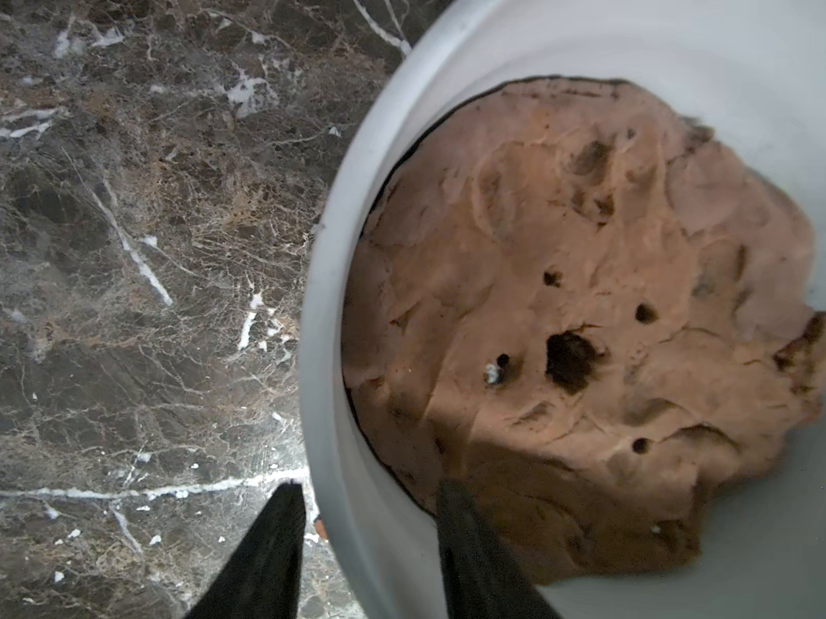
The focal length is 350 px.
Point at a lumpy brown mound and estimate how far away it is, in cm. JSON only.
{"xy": [575, 239], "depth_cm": 11.8}
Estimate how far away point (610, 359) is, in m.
0.122
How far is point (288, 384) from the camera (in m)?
0.244
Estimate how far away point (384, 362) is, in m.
0.116
